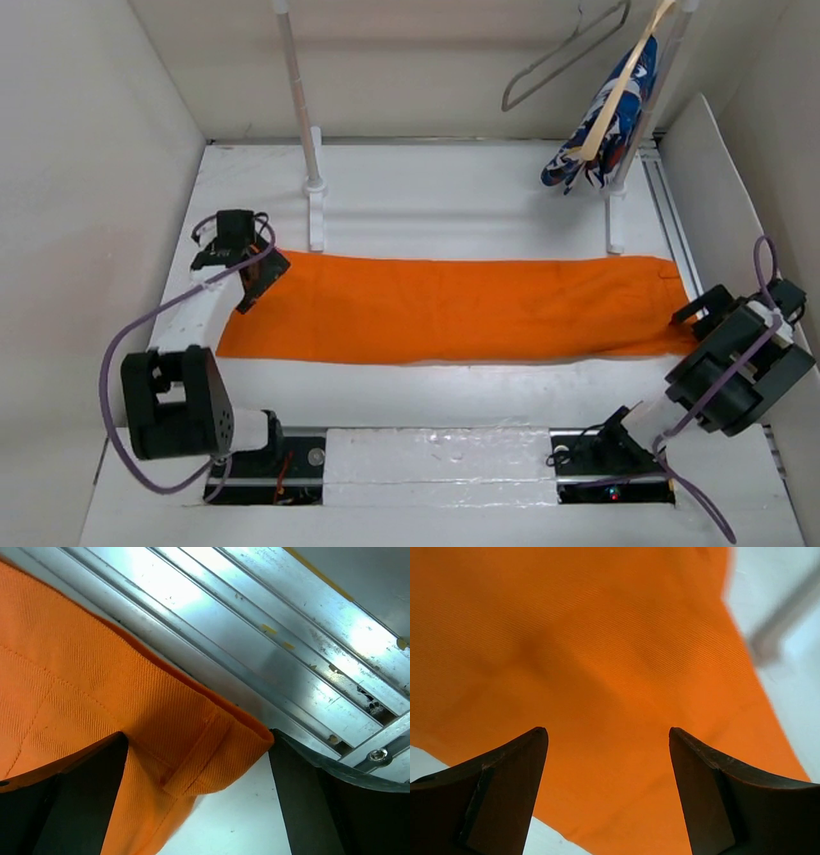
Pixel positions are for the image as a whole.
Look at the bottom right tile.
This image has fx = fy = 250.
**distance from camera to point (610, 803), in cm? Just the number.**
24.0

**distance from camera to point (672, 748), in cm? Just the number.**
14.0

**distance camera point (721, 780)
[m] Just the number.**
0.076

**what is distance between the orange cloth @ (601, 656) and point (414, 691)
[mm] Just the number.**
135

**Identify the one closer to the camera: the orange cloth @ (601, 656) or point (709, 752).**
point (709, 752)

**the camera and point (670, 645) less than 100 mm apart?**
Nope

